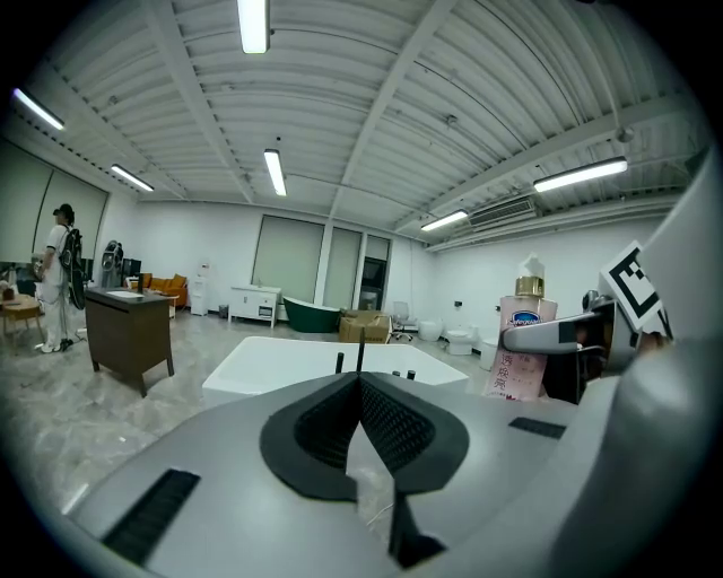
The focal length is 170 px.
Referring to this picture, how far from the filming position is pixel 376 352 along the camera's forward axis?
4.429 ft

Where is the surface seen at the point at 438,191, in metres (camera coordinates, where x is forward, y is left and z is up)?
(2.440, -1.378, 1.709)

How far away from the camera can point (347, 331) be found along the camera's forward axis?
282.4cm

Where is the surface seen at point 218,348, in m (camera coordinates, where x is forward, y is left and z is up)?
(1.857, 1.842, -0.739)

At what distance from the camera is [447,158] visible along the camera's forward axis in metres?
1.673

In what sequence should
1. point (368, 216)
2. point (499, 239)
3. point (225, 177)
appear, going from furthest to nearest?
point (368, 216), point (499, 239), point (225, 177)

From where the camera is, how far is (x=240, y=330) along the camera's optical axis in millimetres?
2738

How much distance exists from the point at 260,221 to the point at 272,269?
118.4cm

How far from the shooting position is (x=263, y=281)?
12.151 feet

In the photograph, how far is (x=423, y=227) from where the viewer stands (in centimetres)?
334.6

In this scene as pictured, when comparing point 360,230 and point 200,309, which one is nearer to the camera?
point 200,309

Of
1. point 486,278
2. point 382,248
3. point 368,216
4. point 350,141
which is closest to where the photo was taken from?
point 350,141

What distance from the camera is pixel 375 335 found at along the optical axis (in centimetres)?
289.6

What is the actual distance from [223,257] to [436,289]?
565.0 centimetres

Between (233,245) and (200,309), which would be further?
(233,245)

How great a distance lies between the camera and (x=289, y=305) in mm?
3272

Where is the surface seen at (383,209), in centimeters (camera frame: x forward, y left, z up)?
(348.0, -59.2, 183.8)

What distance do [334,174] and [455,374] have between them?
3041 millimetres

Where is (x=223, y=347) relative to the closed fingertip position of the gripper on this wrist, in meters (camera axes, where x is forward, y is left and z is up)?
(1.814, 1.827, -0.686)

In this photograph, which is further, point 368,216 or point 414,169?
point 368,216

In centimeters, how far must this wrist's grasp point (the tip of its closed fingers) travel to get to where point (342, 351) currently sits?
125.7

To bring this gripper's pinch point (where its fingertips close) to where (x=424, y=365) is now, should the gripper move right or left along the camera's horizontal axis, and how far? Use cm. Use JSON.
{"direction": "right", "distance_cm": 51.3}

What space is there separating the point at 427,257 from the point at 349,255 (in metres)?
2.356

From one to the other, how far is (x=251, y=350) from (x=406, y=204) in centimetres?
306.3

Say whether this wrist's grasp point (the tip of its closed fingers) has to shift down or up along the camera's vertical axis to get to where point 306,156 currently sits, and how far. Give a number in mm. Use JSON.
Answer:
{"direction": "up", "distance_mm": 2033}

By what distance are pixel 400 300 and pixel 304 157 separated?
390.4cm

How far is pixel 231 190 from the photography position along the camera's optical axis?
2924 mm
